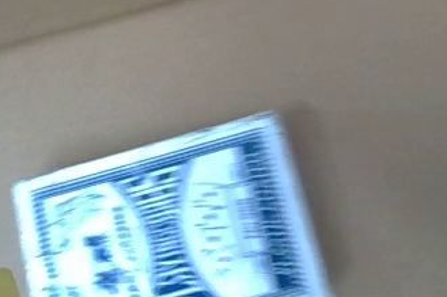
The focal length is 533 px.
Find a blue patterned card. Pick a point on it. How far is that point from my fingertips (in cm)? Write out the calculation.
Where the fingertips would meet: at (278, 289), depth: about 9.3 cm
Blue patterned card: at (177, 243), depth: about 16.9 cm
Forward = object depth - fingertip depth = 16.9 - 9.3 = 7.6 cm
Right of the fingertips: about -3.1 cm
Down from the fingertips: about 1.4 cm
Distance = sqrt(forward^2 + right^2 + down^2) = sqrt(7.6^2 + (-3.1)^2 + 1.4^2) = 8.3 cm
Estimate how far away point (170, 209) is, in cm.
17.2
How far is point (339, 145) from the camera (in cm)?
19.8
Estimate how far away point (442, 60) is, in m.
0.205
